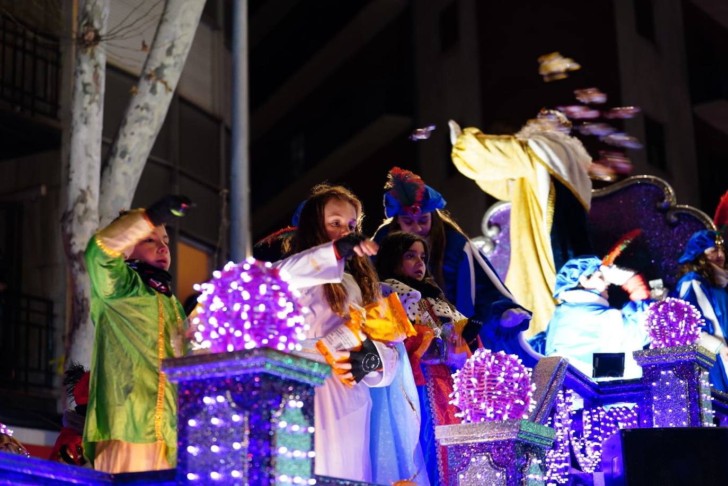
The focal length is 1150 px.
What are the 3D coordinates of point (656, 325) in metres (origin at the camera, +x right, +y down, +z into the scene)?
(1.82, 0.51, 7.15)

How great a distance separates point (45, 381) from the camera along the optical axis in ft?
48.6

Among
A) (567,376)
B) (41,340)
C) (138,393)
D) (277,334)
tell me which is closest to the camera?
(277,334)

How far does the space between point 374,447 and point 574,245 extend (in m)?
4.62

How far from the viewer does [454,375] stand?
216 inches

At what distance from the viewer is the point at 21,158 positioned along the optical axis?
15.7 m

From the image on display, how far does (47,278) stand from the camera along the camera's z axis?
15227 mm

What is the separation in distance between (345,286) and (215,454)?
1.88 meters

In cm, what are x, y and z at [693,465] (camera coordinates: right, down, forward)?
(171, 116, 599)

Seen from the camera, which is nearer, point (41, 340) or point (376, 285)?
point (376, 285)

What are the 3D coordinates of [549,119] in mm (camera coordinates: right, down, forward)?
(1630, -1086, 10117)

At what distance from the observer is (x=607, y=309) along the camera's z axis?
27.5 ft

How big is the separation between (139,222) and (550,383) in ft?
8.72

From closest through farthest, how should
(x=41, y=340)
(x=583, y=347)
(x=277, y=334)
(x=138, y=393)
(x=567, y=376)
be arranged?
(x=277, y=334) → (x=138, y=393) → (x=567, y=376) → (x=583, y=347) → (x=41, y=340)

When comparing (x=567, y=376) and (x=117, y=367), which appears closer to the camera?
(x=117, y=367)

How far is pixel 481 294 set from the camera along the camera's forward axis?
7.55 m

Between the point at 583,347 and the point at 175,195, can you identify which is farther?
the point at 583,347

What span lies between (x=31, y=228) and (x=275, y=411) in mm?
12499

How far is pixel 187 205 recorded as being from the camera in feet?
14.0

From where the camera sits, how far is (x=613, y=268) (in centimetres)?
870

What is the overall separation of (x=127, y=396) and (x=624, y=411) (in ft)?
11.3

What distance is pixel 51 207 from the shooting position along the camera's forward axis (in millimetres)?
15398

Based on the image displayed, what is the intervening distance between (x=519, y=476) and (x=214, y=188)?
14478mm
